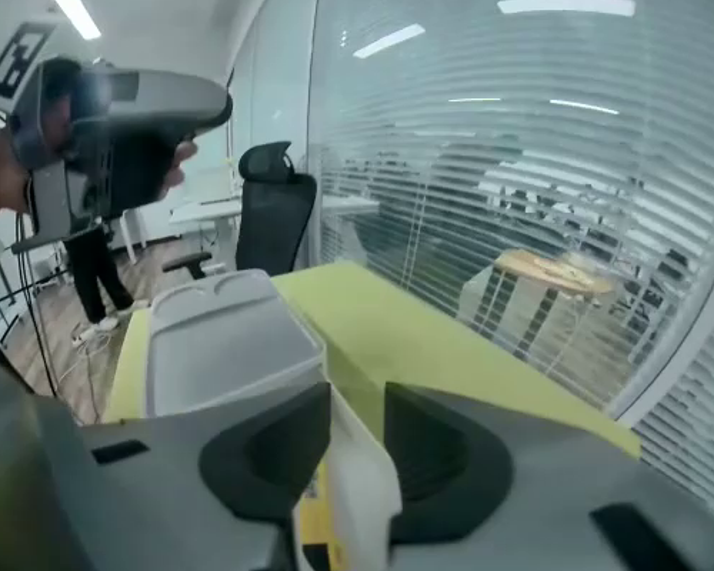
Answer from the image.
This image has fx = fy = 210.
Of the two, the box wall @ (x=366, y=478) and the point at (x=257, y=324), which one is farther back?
The point at (x=257, y=324)
